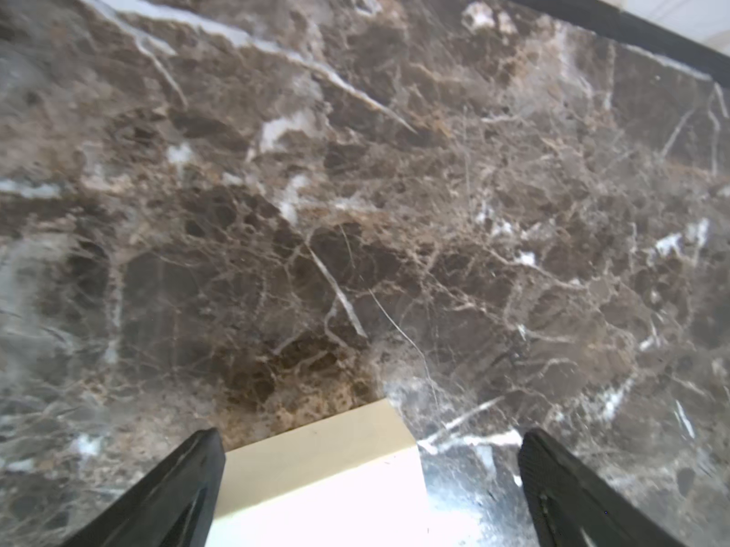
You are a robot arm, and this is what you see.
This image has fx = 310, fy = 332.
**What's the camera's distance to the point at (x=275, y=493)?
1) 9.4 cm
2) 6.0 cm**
1

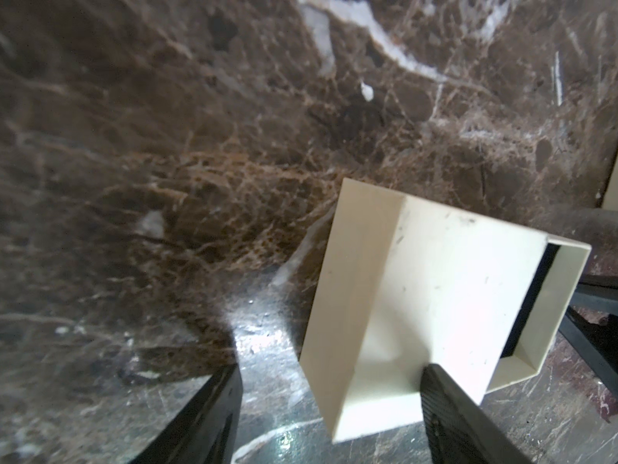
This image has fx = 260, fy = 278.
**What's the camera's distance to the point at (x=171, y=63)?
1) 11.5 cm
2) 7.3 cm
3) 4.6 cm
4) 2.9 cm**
2

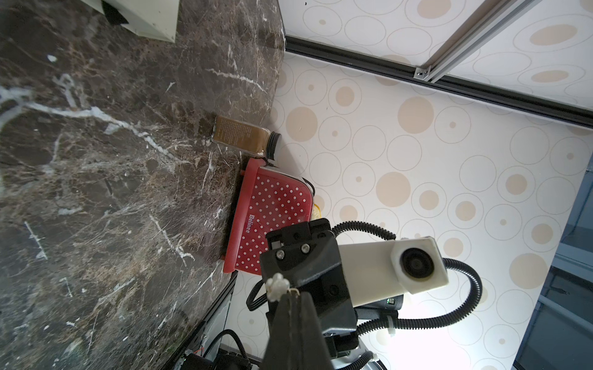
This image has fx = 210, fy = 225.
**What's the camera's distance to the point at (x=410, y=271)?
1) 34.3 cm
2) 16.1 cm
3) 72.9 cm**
2

